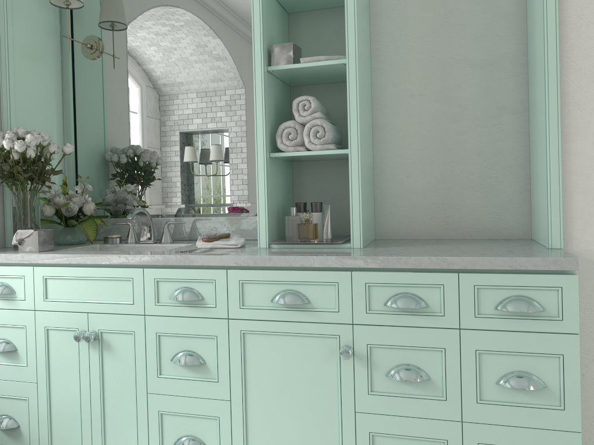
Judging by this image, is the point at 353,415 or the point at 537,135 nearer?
the point at 353,415

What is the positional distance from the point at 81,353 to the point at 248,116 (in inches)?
58.6

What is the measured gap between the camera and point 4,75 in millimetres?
2838

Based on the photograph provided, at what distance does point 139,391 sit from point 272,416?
63 cm

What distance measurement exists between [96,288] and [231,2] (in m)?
1.72

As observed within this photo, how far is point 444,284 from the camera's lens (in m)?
1.94

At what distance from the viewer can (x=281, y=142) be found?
2446mm

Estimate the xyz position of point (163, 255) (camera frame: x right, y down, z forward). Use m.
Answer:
(-0.59, 0.24, 2.26)

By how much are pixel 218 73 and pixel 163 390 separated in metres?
1.72

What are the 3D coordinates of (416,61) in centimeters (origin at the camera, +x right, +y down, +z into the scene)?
(62, -72, 266)

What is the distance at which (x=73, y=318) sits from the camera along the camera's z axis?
2404 mm

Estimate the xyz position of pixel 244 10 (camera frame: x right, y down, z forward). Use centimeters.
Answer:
(-30, -108, 291)

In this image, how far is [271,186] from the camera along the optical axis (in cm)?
250

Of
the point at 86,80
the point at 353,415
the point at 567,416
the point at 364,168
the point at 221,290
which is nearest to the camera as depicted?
the point at 567,416

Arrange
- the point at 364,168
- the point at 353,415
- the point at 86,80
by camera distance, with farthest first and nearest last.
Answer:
the point at 86,80
the point at 364,168
the point at 353,415

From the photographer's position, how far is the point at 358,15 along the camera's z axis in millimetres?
2338

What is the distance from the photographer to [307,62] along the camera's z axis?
241 cm

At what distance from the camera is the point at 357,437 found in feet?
6.71

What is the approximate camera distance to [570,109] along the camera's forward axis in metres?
2.09

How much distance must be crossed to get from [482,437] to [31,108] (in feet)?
9.38

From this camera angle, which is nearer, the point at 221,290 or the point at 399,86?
the point at 221,290

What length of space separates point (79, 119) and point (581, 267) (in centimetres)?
287

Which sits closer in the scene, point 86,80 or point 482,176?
point 482,176
